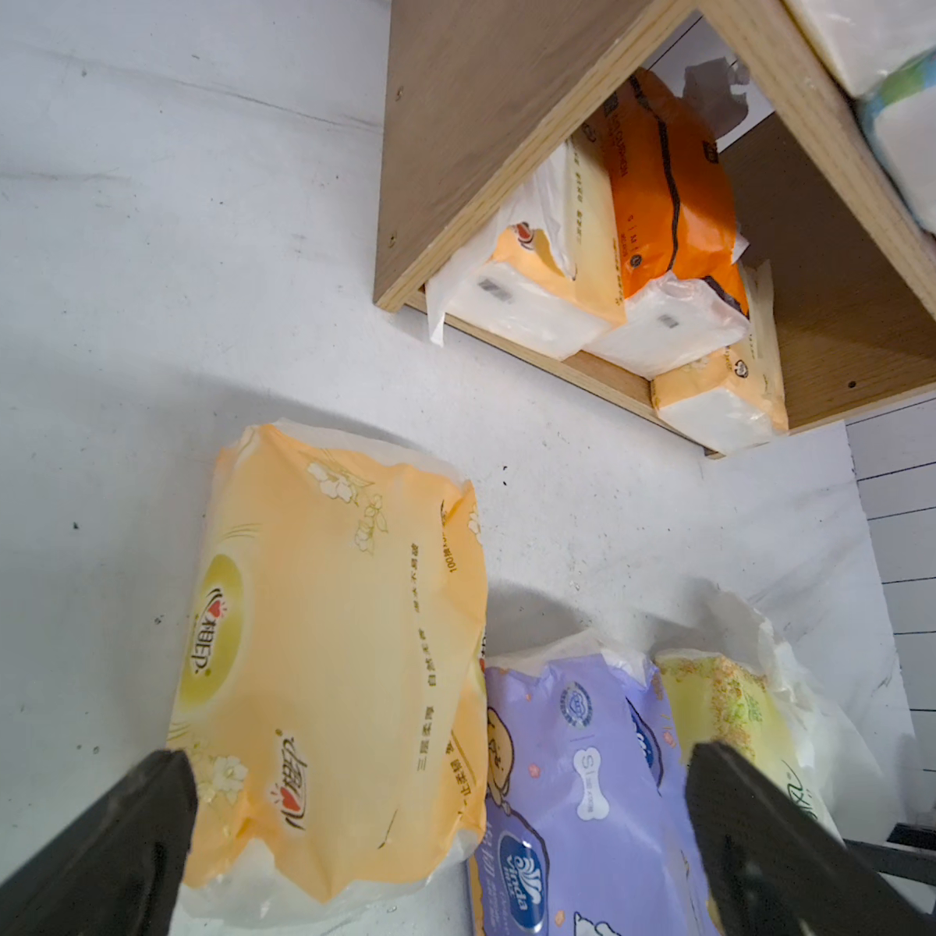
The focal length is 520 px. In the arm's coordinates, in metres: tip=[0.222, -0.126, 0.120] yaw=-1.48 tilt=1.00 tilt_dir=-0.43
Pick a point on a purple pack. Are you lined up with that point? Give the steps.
Purple pack: pixel (584, 863)
Spot straight below the gripper: (288, 738)
Error right in the picture ≈ 0.112 m
Error up in the picture ≈ -0.042 m
Picture right, in the arm's axes = (cos(yaw), sin(yaw)) = (cos(-1.48), sin(-1.48)) = (0.091, -0.996)
Picture up, in the arm's axes = (-sin(yaw), cos(yaw)) = (0.996, 0.091)
Move = error right * picture right + error up * picture up = 0.112 * (0.091, -0.996) + (-0.042) * (0.996, 0.091) = (-0.032, -0.115) m
Target = tip + move = (0.222, -0.126) + (-0.032, -0.115) = (0.190, -0.241) m
Length of the move = sqrt((-0.032)^2 + (-0.115)^2) = 0.119 m
Lined up (within 0.02 m)? 0.119 >= 0.02, so no
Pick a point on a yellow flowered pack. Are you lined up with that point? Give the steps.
Yellow flowered pack: pixel (330, 729)
Spot straight below the gripper: (288, 738)
Error right in the picture ≈ 0.012 m
Error up in the picture ≈ 0.002 m
Picture right, in the arm's axes = (cos(yaw), sin(yaw)) = (cos(-1.48), sin(-1.48)) = (0.091, -0.996)
Picture up, in the arm's axes = (-sin(yaw), cos(yaw)) = (0.996, 0.091)
Move = error right * picture right + error up * picture up = 0.012 * (0.091, -0.996) + 0.002 * (0.996, 0.091) = (0.003, -0.012) m
Target = tip + move = (0.222, -0.126) + (0.003, -0.012) = (0.225, -0.138) m
Length of the move = sqrt(0.003^2 + (-0.012)^2) = 0.012 m
Lined up (within 0.02 m)? 0.012 < 0.02, so yes
